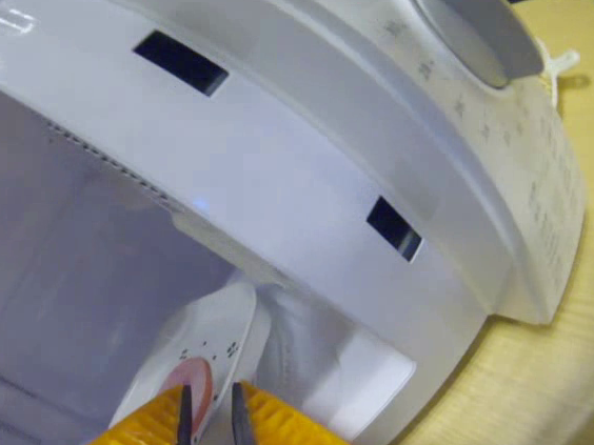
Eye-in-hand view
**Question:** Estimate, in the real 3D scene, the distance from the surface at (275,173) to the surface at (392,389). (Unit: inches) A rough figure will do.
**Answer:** 4

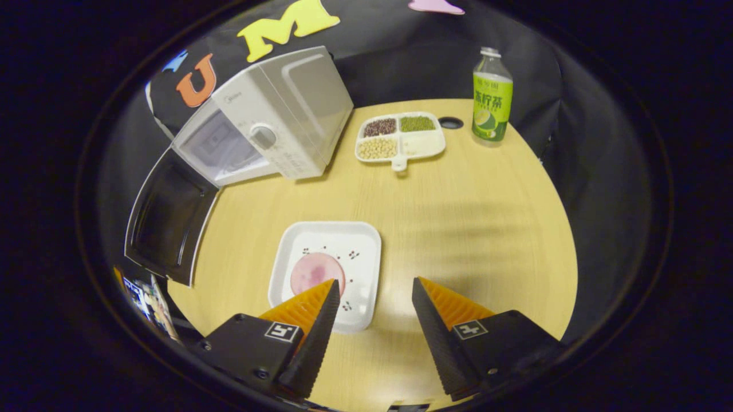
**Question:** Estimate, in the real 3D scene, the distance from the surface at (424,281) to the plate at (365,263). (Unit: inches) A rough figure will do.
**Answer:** 4

